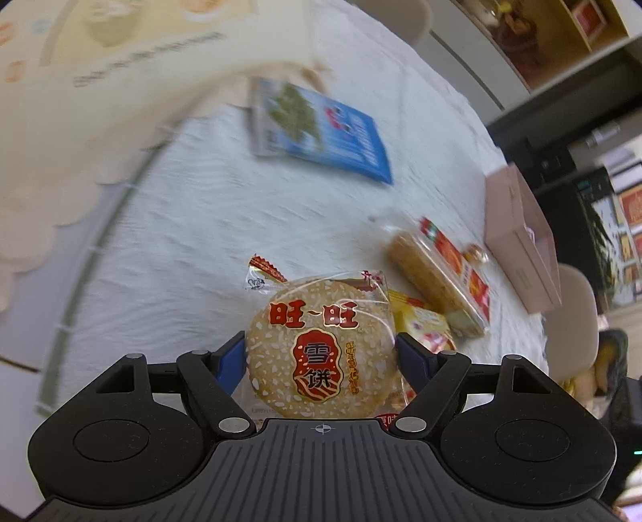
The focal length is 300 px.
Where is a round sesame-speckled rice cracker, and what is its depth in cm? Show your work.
Position in the image: (322, 355)
Opposite edges: (246, 348), (393, 348)
Size in pixels = 393 − 246 = 147 px
Physical size ≈ 6.4 cm
Distance from the camera = focal length × physical size / size in pixels = 300 × 6.4 / 147 = 13.1 cm
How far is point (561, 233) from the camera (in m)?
1.647
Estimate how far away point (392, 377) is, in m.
0.123
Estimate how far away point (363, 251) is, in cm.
23.9
